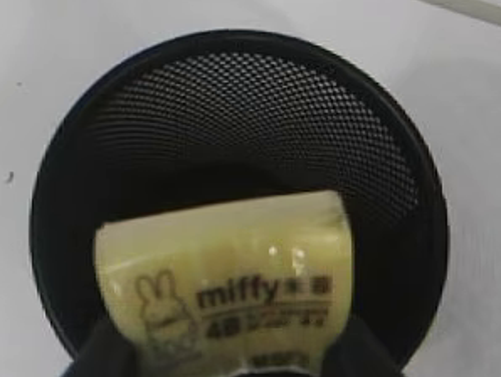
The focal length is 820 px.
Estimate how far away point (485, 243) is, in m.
0.27
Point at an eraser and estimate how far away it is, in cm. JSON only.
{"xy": [224, 283], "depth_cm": 10.4}
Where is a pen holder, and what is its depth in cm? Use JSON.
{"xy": [239, 142], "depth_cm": 23.8}
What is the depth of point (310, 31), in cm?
28.8
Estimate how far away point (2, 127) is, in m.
0.27
